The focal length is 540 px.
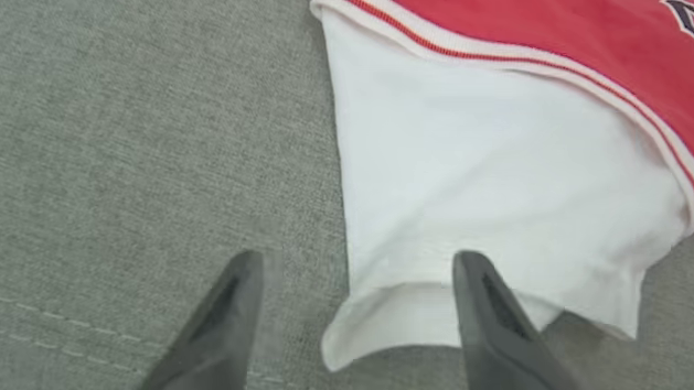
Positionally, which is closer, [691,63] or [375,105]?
[375,105]

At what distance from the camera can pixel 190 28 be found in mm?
167

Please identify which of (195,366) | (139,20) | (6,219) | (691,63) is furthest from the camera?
(691,63)

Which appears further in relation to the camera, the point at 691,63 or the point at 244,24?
the point at 691,63

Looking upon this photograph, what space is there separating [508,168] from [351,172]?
48 mm

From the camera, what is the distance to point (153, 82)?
15.9 cm

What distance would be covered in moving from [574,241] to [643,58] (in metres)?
0.100

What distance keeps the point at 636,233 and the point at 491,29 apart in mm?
84

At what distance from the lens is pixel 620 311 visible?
0.509 feet

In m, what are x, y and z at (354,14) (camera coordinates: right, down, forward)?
(0.002, -0.057, 0.173)

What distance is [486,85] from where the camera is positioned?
0.176 m

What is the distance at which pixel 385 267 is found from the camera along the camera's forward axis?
0.497 ft

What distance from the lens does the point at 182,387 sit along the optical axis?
7.6cm

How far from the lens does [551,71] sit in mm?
177

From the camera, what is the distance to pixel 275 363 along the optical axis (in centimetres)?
14.4

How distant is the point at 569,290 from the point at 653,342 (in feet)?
0.175

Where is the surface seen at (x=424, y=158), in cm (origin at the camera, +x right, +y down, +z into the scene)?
(2.4, -1.2, 16.6)

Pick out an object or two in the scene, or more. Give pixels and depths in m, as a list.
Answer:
- white sleeve (486, 184): 0.162 m
